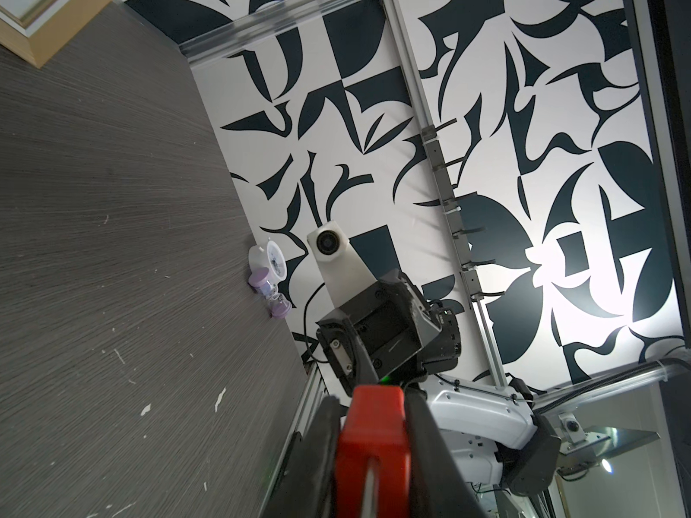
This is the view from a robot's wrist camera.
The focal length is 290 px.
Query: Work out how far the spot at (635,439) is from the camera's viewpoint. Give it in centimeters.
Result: I'd say 56.2 centimeters.
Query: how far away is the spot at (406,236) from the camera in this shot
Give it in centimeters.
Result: The spot at (406,236) sits about 69.3 centimeters away.
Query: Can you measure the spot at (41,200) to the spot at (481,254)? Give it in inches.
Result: I'd say 28.4 inches.
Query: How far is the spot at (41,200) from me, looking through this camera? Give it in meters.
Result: Depth: 0.278 meters.
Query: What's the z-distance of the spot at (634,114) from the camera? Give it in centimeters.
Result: I'd say 58.8 centimeters.
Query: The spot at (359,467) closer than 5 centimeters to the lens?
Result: nope
